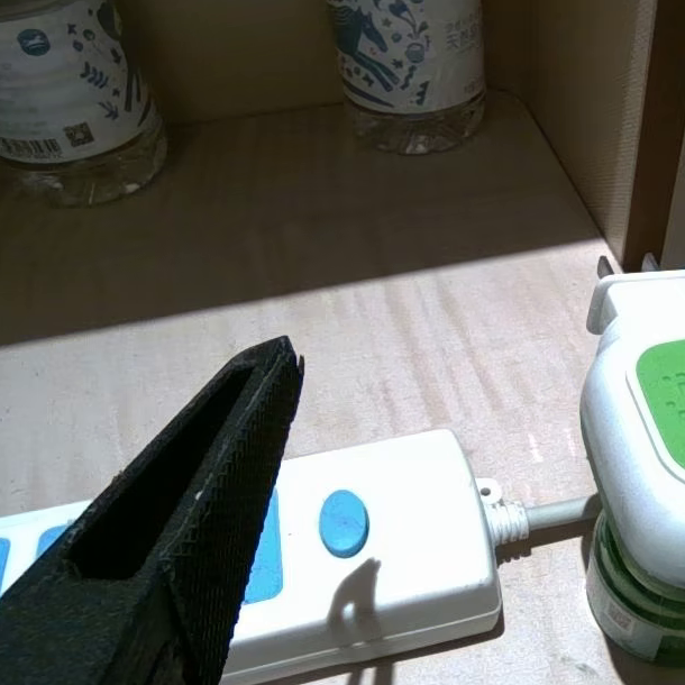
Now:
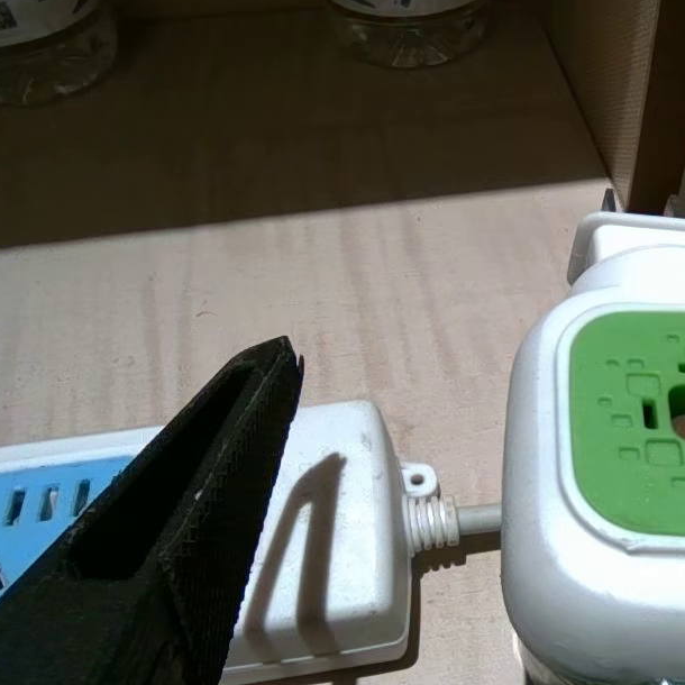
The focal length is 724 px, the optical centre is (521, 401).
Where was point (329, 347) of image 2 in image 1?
[393, 393]
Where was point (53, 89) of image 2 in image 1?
[118, 189]
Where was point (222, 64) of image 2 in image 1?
[260, 159]
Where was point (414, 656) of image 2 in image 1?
[502, 627]
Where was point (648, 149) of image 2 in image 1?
[638, 215]
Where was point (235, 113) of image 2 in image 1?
[278, 201]
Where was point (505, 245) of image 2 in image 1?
[526, 299]
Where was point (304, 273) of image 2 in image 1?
[362, 333]
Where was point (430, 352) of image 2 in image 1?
[477, 390]
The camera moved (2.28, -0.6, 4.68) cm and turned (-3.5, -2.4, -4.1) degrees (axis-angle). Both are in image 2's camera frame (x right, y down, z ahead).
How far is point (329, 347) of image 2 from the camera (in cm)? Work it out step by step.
In image 1: (393, 393)
Lens distortion: small
Corrected for the turn = (393, 393) rotated by (3.5, 2.4, 4.1) degrees = (426, 341)
Parallax in x = 426 - 329 = 97 px
Pixels from centre = 426 - 521 = -95 px
Depth = (focal length * move right - pixels from centre * move ahead) / parallax = (724 * 2.28 - (-95) * 4.68) / 97 = (1650.72 - (-444.6)) / 97 = 2095.32 / 97 = 21.6 cm
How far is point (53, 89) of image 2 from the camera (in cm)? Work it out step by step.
In image 1: (118, 189)
Lens distortion: too large to triangulate
Depth ≈ 28.8 cm
